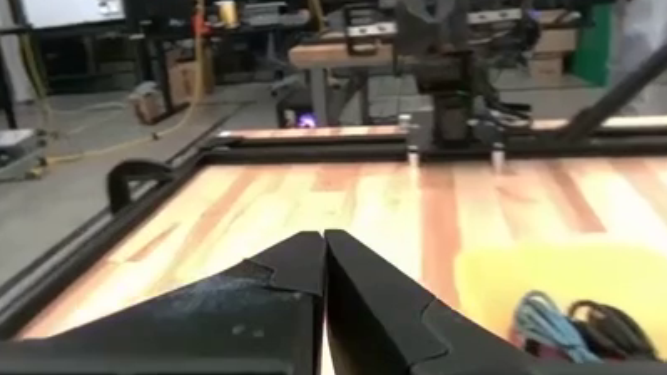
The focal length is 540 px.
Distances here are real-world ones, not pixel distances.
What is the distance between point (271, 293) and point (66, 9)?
5.667 metres

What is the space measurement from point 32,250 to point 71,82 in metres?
3.402

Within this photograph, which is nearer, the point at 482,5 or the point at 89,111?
the point at 482,5

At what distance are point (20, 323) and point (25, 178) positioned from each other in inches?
144.52

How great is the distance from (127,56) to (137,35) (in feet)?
1.909

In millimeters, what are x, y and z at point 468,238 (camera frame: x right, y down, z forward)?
(129, 49, 547)

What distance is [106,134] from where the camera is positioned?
4475 mm

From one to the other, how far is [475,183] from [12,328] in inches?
20.34

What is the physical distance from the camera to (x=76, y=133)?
4631 millimetres

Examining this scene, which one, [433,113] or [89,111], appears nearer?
[433,113]

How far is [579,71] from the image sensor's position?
15.396ft

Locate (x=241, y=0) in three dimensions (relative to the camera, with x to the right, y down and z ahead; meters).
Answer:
(-0.823, -1.660, 4.683)

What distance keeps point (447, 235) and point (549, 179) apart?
193 mm

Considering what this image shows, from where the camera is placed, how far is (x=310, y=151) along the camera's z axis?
2.627 ft

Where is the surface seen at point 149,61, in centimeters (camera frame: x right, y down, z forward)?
(-179.4, -122.9, 505.2)

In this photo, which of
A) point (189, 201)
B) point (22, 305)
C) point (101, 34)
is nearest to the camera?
point (22, 305)

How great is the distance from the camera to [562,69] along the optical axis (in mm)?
4803

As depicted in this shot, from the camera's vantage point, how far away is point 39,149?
13.262ft

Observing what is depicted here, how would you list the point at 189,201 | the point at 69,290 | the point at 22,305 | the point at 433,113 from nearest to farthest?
the point at 22,305 < the point at 69,290 < the point at 189,201 < the point at 433,113

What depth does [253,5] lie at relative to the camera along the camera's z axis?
4472mm

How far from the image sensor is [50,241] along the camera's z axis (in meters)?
2.578

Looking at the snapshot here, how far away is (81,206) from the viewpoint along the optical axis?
117.69 inches

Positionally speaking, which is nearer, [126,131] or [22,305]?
[22,305]
